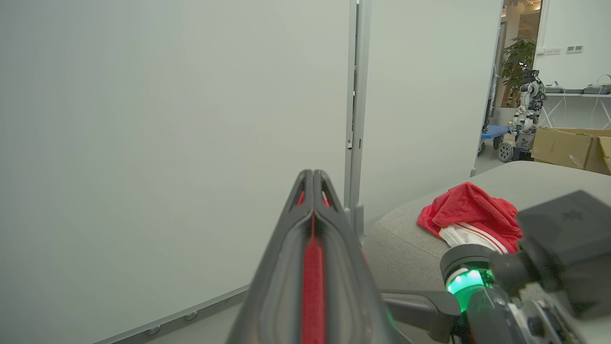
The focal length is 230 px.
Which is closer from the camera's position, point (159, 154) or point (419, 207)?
point (159, 154)

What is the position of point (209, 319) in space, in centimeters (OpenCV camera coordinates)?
(-29.3, 47.3, 69.1)

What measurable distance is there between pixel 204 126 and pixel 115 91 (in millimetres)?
184

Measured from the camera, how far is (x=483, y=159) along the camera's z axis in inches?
96.16

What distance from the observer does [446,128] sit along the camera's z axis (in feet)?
3.688

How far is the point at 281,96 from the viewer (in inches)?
25.73

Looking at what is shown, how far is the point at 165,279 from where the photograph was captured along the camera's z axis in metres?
0.595

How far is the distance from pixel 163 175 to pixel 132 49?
10.66 inches

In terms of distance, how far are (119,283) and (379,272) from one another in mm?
634

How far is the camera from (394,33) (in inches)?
32.08

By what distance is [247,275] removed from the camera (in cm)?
72.4

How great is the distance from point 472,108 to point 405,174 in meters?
0.583

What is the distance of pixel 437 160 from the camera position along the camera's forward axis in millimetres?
1157

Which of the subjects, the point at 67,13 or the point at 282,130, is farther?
the point at 282,130

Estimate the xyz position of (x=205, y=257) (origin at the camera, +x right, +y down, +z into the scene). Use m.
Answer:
(-0.280, 0.260, 0.641)

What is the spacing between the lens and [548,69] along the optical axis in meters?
2.763

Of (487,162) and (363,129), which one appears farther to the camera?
(487,162)
